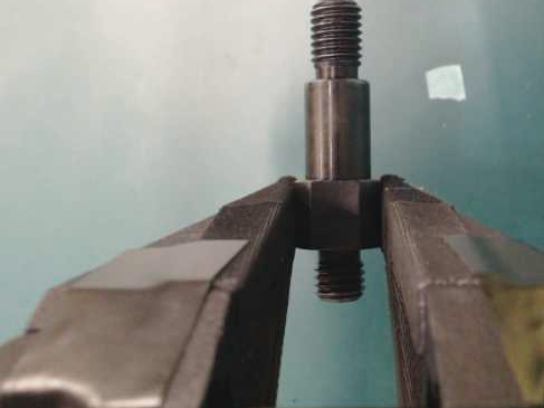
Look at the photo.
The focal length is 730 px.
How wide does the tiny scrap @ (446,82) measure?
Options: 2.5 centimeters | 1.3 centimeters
1.3 centimeters
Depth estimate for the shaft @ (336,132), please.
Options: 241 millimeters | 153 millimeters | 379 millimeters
153 millimeters
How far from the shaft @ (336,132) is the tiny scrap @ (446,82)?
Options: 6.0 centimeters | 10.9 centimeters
10.9 centimeters
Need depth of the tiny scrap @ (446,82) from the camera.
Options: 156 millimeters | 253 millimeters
253 millimeters
